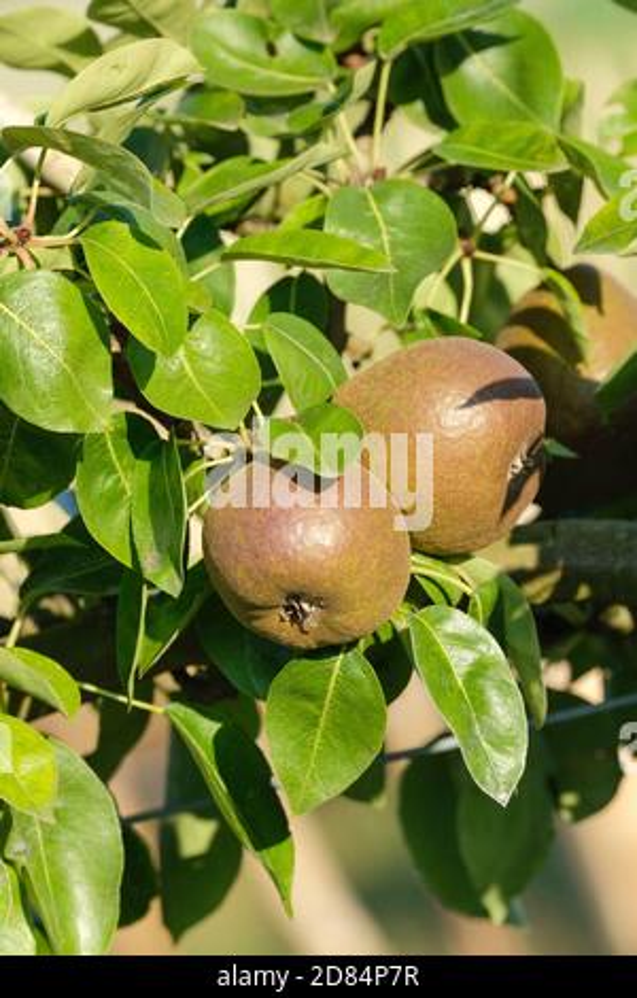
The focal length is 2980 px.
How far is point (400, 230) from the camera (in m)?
1.005
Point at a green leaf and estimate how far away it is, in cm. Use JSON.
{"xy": [73, 861], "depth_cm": 91.8}
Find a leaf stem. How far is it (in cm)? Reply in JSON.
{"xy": [381, 113], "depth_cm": 108.9}
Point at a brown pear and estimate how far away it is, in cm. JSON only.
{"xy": [461, 438], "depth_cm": 94.5}
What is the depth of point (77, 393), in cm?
88.1
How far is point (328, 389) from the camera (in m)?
0.935
